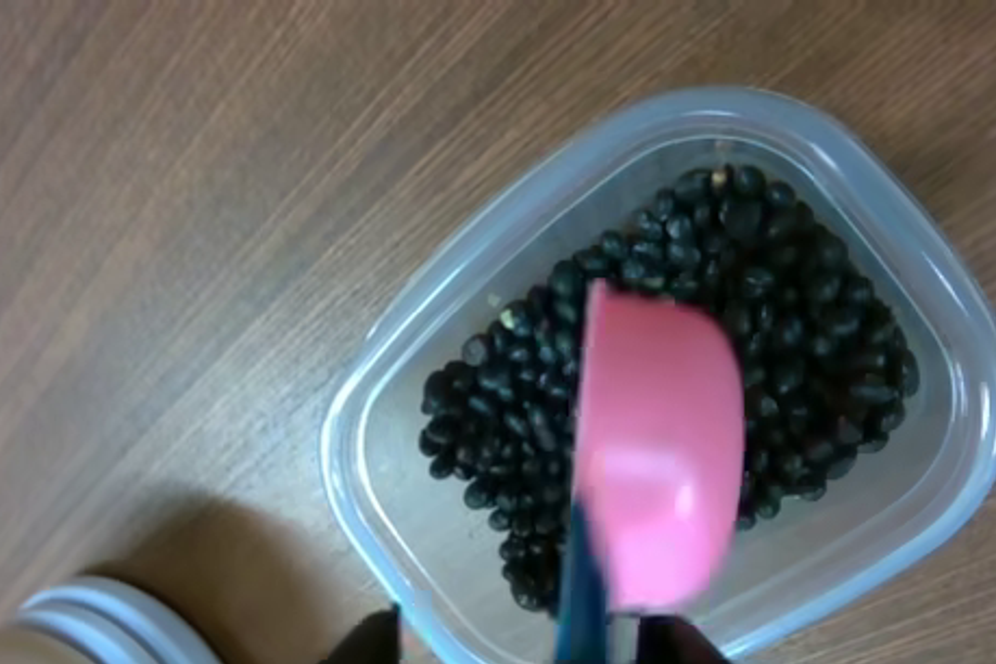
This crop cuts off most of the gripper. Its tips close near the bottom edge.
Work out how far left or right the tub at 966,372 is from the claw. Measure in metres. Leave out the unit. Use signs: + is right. 0.087
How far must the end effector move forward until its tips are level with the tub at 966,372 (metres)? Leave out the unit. 0.056
